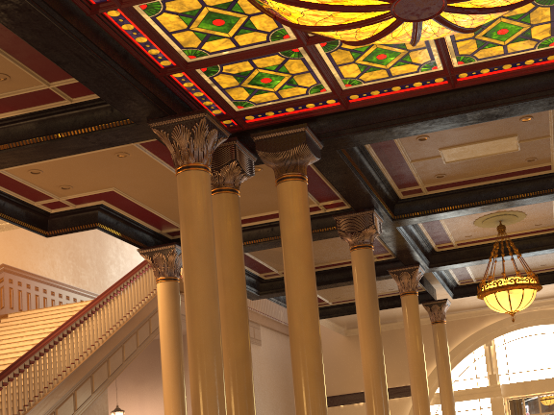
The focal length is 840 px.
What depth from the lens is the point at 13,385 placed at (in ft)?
42.4

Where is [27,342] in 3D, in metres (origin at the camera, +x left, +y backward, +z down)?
(4.81, -17.09, 2.69)

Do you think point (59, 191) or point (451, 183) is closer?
point (59, 191)

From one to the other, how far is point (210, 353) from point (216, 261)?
56.5 inches

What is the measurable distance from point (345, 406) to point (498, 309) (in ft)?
38.4

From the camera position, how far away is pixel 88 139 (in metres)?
9.68

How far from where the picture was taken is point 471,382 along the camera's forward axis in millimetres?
23883

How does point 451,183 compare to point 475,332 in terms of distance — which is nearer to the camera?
point 451,183

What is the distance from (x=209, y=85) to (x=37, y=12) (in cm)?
232

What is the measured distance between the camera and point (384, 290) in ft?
65.8

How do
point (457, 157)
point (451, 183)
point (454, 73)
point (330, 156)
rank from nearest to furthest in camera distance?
point (454, 73)
point (330, 156)
point (457, 157)
point (451, 183)

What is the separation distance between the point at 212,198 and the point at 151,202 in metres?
2.96

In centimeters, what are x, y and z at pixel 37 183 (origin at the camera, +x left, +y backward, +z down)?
(310, -1170, -26)

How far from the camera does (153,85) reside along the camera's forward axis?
351 inches

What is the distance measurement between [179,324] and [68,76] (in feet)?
18.4

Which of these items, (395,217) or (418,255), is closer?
(395,217)

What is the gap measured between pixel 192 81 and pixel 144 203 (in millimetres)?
3952

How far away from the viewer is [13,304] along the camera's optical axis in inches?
779

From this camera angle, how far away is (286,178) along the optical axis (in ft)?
31.8

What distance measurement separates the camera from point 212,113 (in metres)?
9.92

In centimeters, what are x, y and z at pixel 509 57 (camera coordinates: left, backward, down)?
(-246, -900, -161)

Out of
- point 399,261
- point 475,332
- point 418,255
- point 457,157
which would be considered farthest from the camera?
point 475,332

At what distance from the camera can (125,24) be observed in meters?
8.05
